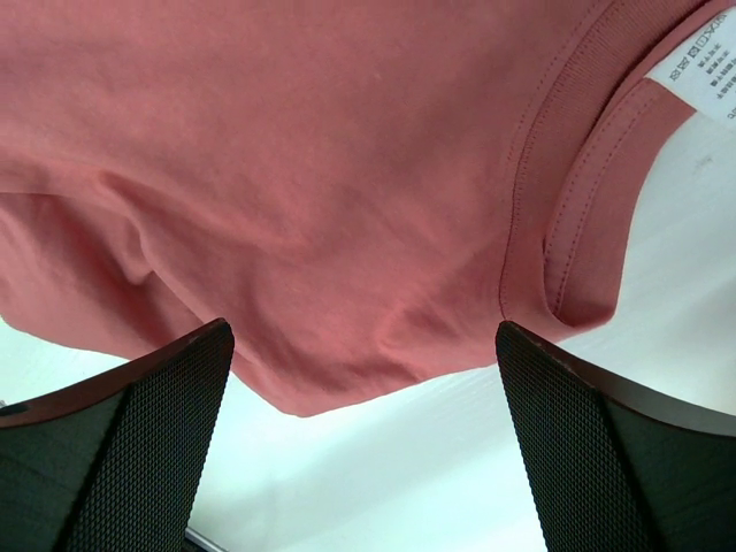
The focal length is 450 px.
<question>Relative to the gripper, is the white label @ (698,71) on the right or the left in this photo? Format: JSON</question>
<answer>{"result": "right"}</answer>
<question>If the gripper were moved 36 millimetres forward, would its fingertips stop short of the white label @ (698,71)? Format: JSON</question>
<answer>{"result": true}</answer>
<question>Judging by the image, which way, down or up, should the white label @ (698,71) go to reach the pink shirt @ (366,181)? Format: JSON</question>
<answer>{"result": "down"}</answer>
